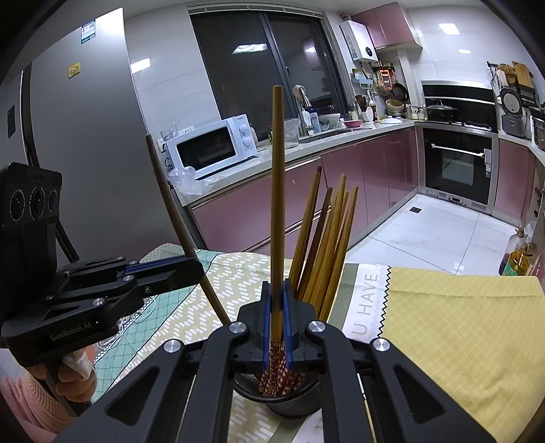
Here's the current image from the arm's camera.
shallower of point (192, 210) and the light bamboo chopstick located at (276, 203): light bamboo chopstick located at (276, 203)
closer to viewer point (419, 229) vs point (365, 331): point (365, 331)
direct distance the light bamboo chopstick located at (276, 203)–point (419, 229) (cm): 177
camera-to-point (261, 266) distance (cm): 38
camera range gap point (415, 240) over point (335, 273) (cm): 118
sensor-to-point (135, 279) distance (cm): 10
